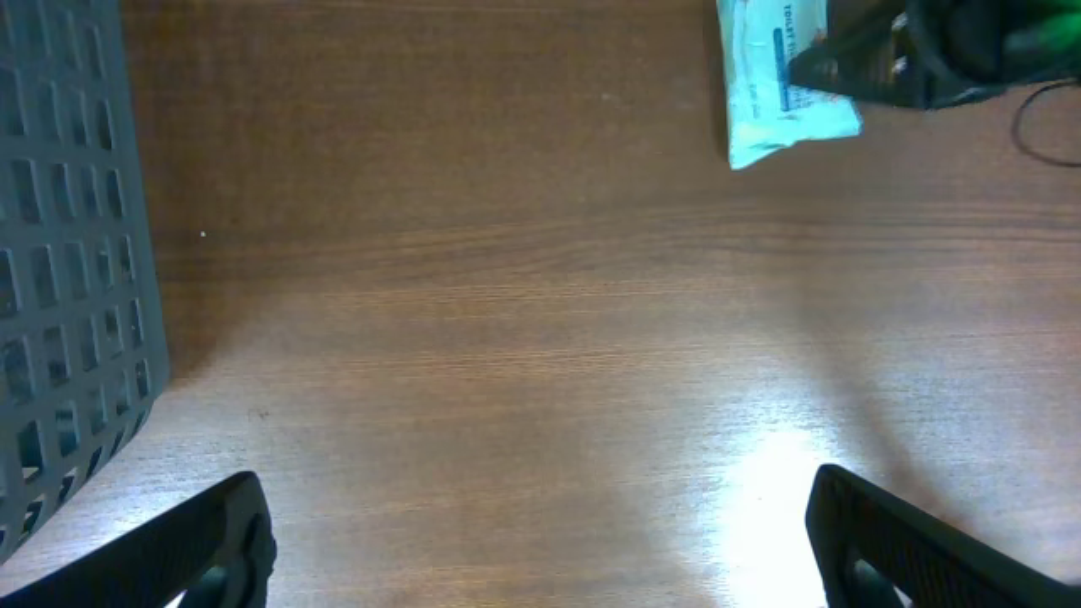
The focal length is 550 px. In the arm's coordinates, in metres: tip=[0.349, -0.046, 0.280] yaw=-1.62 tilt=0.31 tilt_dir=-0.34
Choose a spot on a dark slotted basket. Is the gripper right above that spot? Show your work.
Dark slotted basket: at (85, 374)
Where the gripper would land: (502, 287)
Error right in the picture ≈ -0.215 m
Error up in the picture ≈ -0.033 m
Picture right, in the arm's axes = (cos(yaw), sin(yaw)) = (cos(-1.62), sin(-1.62)) = (-0.049, -0.999)
Picture up, in the arm's axes = (-sin(yaw), cos(yaw)) = (0.999, -0.049)
Move = error right × picture right + error up × picture up = -0.215 × (-0.049, -0.999) + (-0.033) × (0.999, -0.049) = (-0.022, 0.216) m
Goal = tip + move = (0.349, -0.046) + (-0.022, 0.216) = (0.327, 0.170) m
Length of the move = √((-0.022)² + 0.216²) = 0.217 m
Lined up (within 0.02 m)? 0.217 ≥ 0.02, so no
